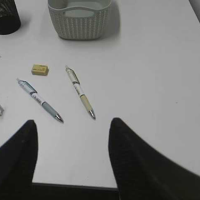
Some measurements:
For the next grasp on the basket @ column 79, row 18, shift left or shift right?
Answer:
Right, no doubt.
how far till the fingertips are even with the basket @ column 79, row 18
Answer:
Around 0.38 meters to go.
